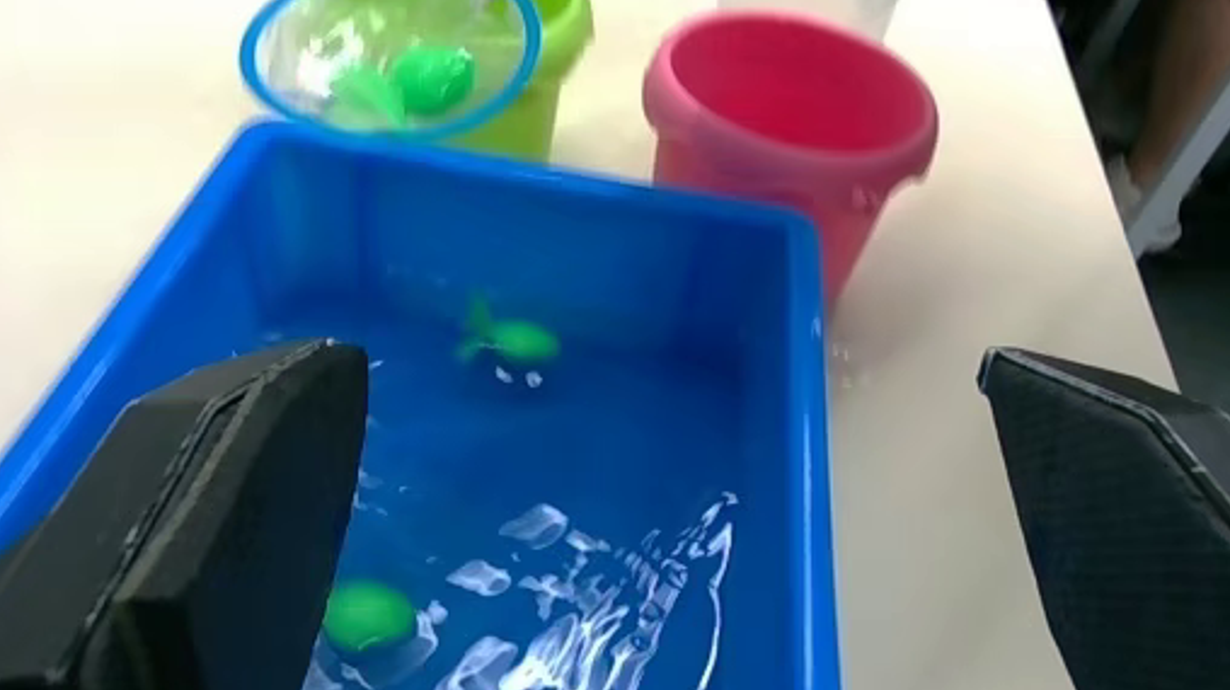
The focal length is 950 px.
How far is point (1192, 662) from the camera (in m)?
0.066
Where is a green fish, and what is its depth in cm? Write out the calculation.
Location: (521, 342)
Opposite edges: (464, 327), (555, 355)
Span in pixels = sqrt((555 - 464)^2 + (355 - 327)^2) = 95 px
Physical span ≈ 3.4 cm
Depth = focal length * physical span / span in pixels = 950 * 3.4 / 95 = 34.0 cm
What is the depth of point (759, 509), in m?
0.269
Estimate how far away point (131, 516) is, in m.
0.060
